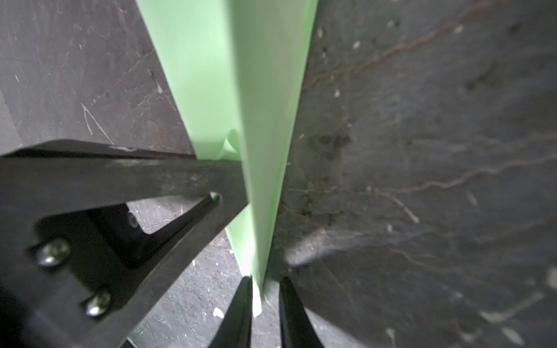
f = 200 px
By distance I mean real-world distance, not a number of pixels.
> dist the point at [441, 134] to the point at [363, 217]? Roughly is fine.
about 0.03 m
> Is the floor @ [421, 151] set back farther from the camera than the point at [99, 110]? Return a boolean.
false
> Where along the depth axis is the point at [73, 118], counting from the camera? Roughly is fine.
about 0.19 m
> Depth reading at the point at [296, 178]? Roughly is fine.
about 0.08 m
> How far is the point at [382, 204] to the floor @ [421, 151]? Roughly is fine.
about 0.02 m
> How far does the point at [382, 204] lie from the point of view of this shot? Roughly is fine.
about 0.06 m
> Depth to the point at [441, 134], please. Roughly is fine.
about 0.05 m
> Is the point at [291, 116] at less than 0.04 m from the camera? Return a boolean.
false
